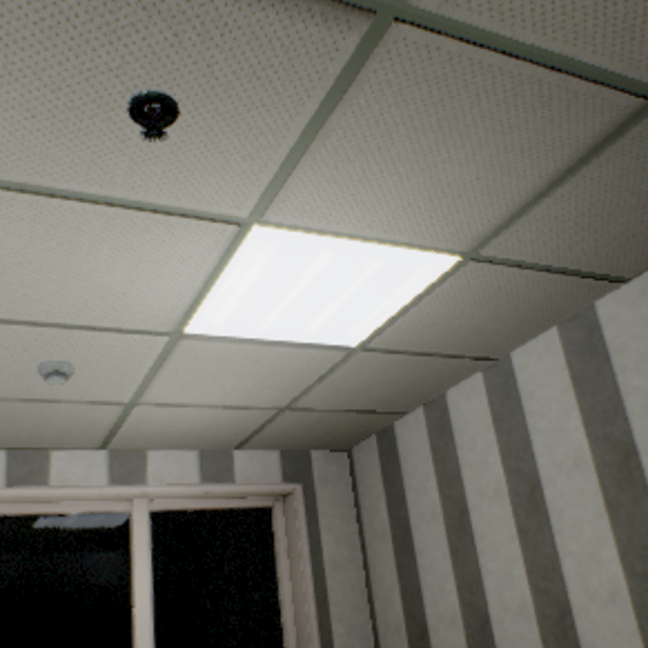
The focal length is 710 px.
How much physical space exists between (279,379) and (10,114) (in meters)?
2.43

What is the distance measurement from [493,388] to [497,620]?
1.36 m

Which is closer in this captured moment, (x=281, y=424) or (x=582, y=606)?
(x=582, y=606)

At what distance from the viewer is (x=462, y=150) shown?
2.41 meters

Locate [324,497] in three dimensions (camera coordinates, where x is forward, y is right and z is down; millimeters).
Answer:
(5627, -3, 1400)

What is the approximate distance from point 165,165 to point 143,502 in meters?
3.44

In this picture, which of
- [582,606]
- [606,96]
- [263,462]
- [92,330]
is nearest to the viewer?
[606,96]

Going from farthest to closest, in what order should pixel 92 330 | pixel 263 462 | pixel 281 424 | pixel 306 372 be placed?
1. pixel 263 462
2. pixel 281 424
3. pixel 306 372
4. pixel 92 330

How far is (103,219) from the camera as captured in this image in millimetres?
2497

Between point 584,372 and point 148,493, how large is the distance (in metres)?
3.05

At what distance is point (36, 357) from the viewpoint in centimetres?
346

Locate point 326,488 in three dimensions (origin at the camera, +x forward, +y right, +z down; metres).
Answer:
(5.67, 0.02, 1.34)

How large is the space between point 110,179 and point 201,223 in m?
0.40

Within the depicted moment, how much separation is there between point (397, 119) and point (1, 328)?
200cm

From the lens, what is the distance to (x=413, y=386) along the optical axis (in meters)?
4.57

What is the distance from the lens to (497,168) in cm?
252

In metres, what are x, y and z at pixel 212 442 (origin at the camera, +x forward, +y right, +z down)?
(5.16, -0.82, 0.88)

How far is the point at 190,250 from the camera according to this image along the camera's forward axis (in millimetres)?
2753

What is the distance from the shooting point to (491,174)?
2556mm

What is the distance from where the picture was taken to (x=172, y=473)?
17.0 ft

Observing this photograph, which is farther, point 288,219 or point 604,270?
point 604,270

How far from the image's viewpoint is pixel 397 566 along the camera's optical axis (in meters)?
5.11

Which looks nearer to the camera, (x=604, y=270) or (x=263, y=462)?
(x=604, y=270)
